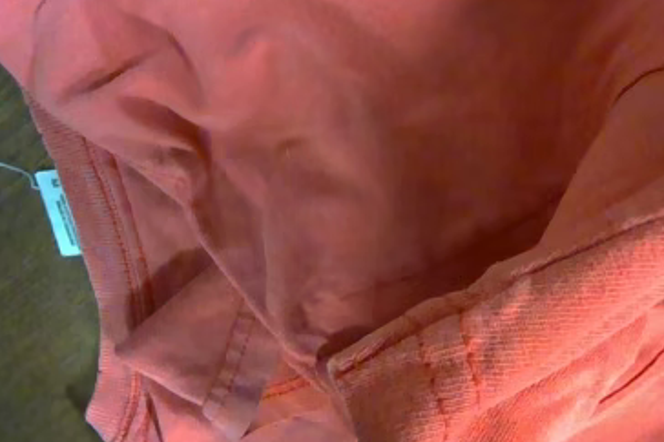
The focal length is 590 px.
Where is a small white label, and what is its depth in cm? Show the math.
Pixel: (59, 210)
Endpoints: (45, 170), (72, 255)
Apparent span = √((72 − 45)² + (255 − 170)²) = 89 px
Actual span ≈ 3.2 cm
Depth = focal length × actual span ÷ apparent span = 590 × 3.2 ÷ 89 = 21.2 cm
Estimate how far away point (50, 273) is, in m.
0.223
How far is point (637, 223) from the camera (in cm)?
12.6
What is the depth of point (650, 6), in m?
0.179
